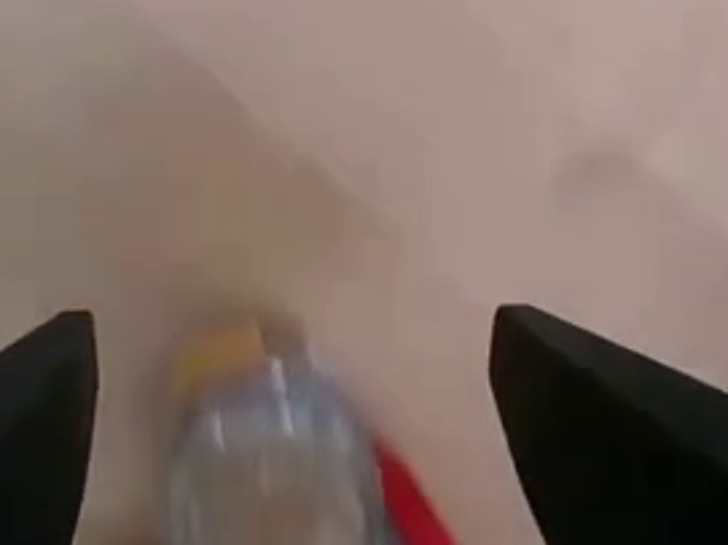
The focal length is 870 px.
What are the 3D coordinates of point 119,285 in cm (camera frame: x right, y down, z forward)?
(-5.7, 0.3, 19.5)

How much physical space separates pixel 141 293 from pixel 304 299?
3.9cm

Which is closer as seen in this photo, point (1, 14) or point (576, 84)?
point (1, 14)

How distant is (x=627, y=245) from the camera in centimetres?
22.6

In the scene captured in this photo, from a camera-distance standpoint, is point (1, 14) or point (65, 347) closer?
point (65, 347)

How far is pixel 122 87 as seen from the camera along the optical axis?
0.612 ft

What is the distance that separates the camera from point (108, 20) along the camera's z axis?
0.183 m

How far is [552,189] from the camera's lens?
21.8 centimetres

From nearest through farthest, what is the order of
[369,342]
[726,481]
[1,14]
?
[726,481]
[1,14]
[369,342]

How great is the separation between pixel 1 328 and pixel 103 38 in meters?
0.070

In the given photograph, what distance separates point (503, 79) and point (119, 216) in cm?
9.5

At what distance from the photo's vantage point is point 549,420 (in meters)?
0.094

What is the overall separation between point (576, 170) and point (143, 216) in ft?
0.339

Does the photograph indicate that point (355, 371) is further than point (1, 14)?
Yes

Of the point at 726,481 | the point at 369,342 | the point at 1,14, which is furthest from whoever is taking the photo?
the point at 369,342

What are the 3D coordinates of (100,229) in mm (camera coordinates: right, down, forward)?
(-60, -10, 191)

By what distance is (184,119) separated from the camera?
0.629 feet

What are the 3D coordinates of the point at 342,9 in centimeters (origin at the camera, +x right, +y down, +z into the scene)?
(-0.5, -6.0, 19.6)

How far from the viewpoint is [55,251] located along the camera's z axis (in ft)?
0.620

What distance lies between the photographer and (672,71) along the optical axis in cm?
22.0

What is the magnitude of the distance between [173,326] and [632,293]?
0.113m

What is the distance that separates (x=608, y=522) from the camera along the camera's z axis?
0.086 m

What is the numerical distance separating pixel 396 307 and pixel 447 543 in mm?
53
